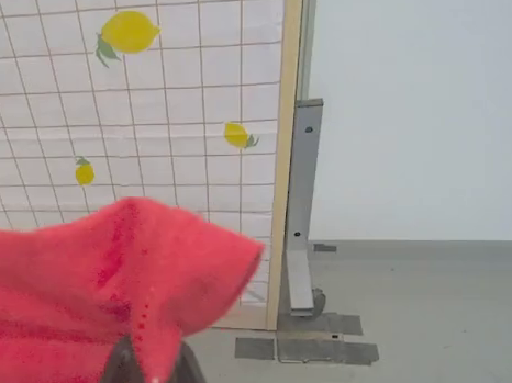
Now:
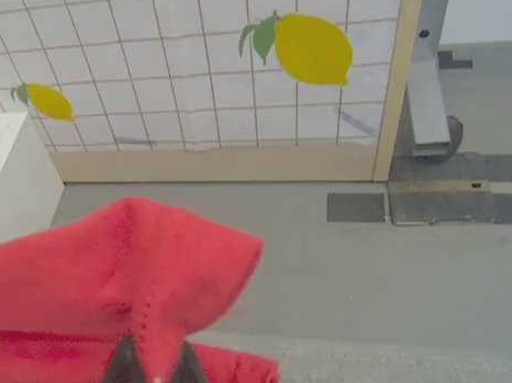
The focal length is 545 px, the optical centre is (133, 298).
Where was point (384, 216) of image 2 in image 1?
[273, 356]
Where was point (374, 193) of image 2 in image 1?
[267, 339]
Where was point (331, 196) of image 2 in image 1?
[238, 340]
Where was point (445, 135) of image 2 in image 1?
[310, 303]
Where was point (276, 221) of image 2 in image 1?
[200, 356]
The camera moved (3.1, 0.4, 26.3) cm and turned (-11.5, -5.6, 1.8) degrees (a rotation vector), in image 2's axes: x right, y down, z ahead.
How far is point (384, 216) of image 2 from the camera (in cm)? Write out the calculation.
In image 1: (273, 356)
Lens distortion: small
Corrected for the turn = (273, 356) rotated by (11.5, 5.6, -1.8) degrees = (332, 241)
Parallax in x = 332 - 384 = -52 px
Pixels from centre = 332 - 133 = 199 px
Depth = (focal length · move right - pixels from centre · move ahead) / parallax = (545 · 3.1 - 199 · 26.3) / (-52) = (1689.5 - 5233.7) / (-52) = -3544.2 / (-52) = 68.2 cm
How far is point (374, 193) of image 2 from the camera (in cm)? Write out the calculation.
In image 1: (267, 339)
Lens distortion: small
Corrected for the turn = (267, 339) rotated by (11.5, 5.6, -1.8) degrees = (326, 223)
Parallax in x = 326 - 374 = -48 px
Pixels from centre = 326 - 133 = 193 px
Depth = (focal length · move right - pixels from centre · move ahead) / parallax = (545 · 3.1 - 193 · 26.3) / (-48) = (1689.5 - 5075.9) / (-48) = -3386.4 / (-48) = 70.5 cm
